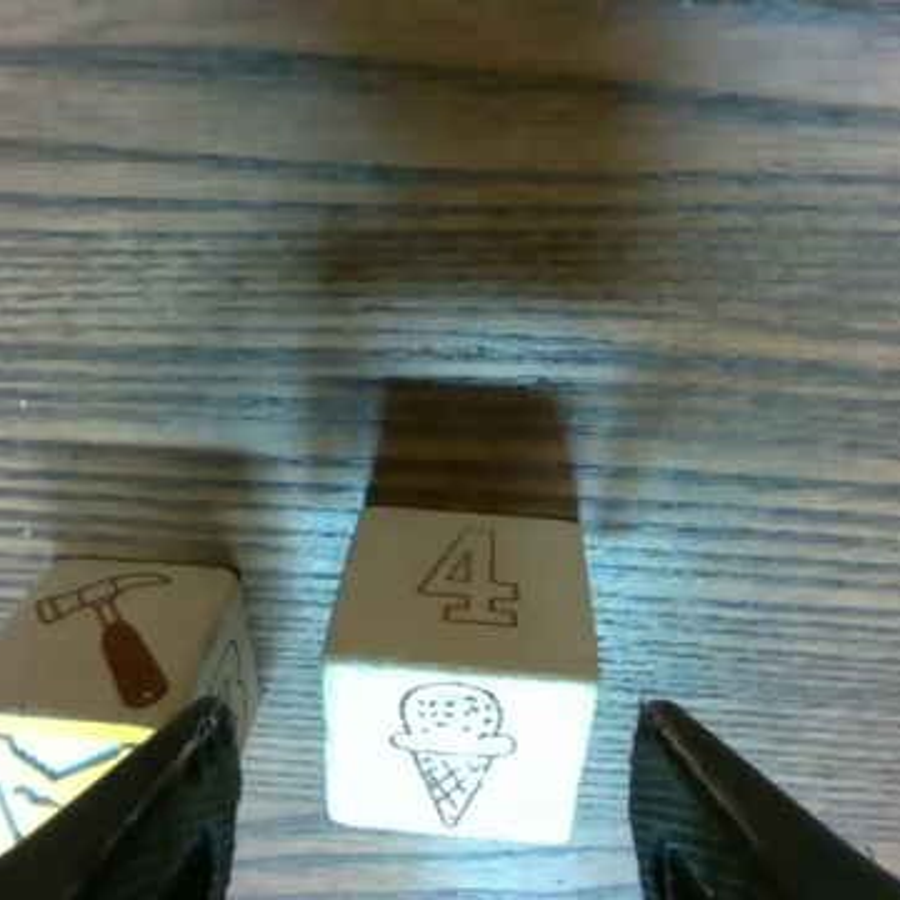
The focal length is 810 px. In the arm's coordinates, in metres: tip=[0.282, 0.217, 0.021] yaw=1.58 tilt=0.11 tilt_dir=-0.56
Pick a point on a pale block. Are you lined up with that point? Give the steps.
Pale block: at (458, 643)
Going straight down, the gripper lands at: (428, 744)
Error right in the picture ≈ 0.003 m
Error up in the picture ≈ 0.013 m
Picture right, in the arm's axes = (cos(yaw), sin(yaw)) = (cos(1.58), sin(1.58)) = (-0.009, 1.000)
Picture up, in the arm's axes = (-sin(yaw), cos(yaw)) = (-1.000, -0.009)
Move = error right × picture right + error up × picture up = 0.003 × (-0.009, 1.000) + 0.013 × (-1.000, -0.009) = (-0.013, 0.003) m
New position = tip + move = (0.282, 0.217) + (-0.013, 0.003) = (0.269, 0.220) m
Distance to move = √((-0.013)² + 0.003²) = 0.013 m
Lined up (within 0.02 m)? 0.013 < 0.02, so yes
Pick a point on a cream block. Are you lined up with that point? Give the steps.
Cream block: at (101, 673)
Going straight down, the gripper lands at: (428, 744)
Error right in the picture ≈ -0.042 m
Error up in the picture ≈ 0.001 m
Picture right, in the arm's axes = (cos(yaw), sin(yaw)) = (cos(1.58), sin(1.58)) = (-0.009, 1.000)
Picture up, in the arm's axes = (-sin(yaw), cos(yaw)) = (-1.000, -0.009)
Move = error right × picture right + error up × picture up = -0.042 × (-0.009, 1.000) + 0.001 × (-1.000, -0.009) = (-0.001, -0.042) m
New position = tip + move = (0.282, 0.217) + (-0.001, -0.042) = (0.281, 0.175) m
Distance to move = √((-0.001)² + (-0.042)²) = 0.042 m
Lined up (within 0.02 m)? 0.042 ≥ 0.02, so no
